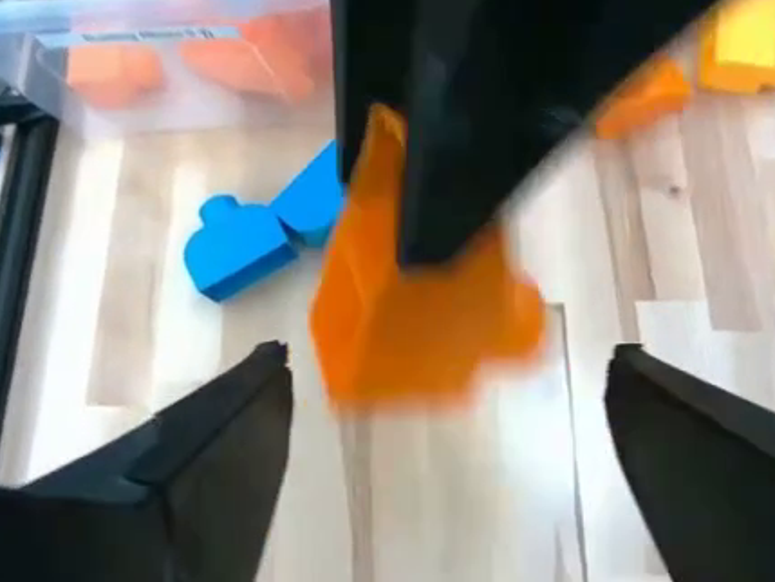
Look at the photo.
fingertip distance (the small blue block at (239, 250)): 276 mm
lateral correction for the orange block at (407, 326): left: 9 mm
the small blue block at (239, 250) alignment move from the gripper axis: left: 110 mm / down: 58 mm
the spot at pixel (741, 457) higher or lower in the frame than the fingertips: lower
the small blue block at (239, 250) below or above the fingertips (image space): above
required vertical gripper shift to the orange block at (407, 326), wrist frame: up: 10 mm
